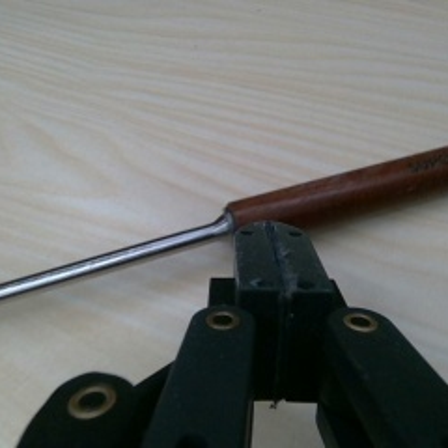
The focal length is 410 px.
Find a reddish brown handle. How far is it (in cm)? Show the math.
Location: (355, 191)
Endpoints: (382, 165), (392, 203)
Apparent span = √((392 − 382)² + (203 − 165)²) = 39 px
Actual span ≈ 1.4 cm
Distance from the camera = focal length × actual span ÷ apparent span = 410 × 1.4 ÷ 39 = 14.7 cm
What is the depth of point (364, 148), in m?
0.177
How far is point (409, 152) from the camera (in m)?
0.174
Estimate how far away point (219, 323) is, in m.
0.070
